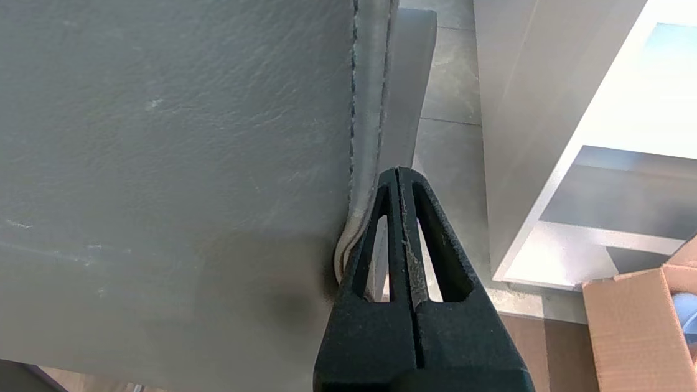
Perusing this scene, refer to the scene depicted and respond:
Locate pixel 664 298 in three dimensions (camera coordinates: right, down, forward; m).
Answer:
(0.502, 0.162, 0.604)

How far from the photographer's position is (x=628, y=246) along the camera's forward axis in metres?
0.791

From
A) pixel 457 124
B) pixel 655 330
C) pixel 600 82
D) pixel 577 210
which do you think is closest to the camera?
pixel 600 82

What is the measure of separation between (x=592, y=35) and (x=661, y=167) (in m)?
0.631

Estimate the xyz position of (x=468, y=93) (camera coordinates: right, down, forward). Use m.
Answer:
(0.412, -0.353, 1.346)

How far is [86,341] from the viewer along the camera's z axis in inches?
7.18

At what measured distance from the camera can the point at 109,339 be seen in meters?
0.178

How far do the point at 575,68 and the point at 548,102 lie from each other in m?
0.091

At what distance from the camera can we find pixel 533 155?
2.118 ft

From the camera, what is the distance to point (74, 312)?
168mm

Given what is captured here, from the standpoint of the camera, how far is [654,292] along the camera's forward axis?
61.9cm

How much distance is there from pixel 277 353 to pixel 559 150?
507 millimetres

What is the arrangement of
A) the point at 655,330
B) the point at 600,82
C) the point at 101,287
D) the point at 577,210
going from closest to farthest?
the point at 101,287
the point at 600,82
the point at 655,330
the point at 577,210

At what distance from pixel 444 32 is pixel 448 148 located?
71.1cm

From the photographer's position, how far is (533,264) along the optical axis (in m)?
0.763

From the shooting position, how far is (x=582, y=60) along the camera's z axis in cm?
50.2

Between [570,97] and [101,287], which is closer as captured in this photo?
[101,287]

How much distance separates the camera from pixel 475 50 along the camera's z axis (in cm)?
152.7

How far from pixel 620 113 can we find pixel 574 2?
179 mm

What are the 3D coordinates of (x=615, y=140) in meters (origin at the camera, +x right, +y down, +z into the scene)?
(0.341, -0.070, 0.490)

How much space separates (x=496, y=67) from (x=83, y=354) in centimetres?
109.9

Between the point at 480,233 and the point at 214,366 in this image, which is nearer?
the point at 214,366

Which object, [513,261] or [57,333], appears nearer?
[57,333]
